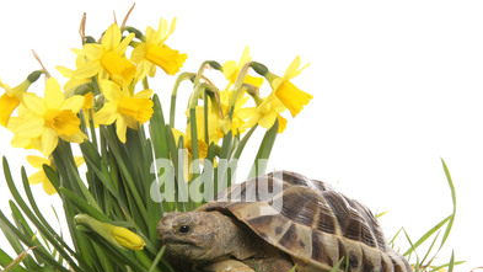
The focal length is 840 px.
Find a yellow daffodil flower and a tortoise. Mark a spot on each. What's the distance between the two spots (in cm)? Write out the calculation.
Yellow daffodil flower: pixel (47, 120), depth ≈ 50.9 cm
Tortoise: pixel (288, 243), depth ≈ 52.4 cm
Difference across the image ≈ 16.6 cm
Depth difference = 52.4 - 50.9 = 1.5 cm
Distance = √(difference across the image² + depth difference²) = √(16.6² + 1.5²) = 16.7 cm
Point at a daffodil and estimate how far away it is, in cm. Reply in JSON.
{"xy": [102, 60], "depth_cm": 52.5}
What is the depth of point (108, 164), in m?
0.56
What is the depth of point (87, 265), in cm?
55.3
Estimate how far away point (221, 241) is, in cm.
52.2
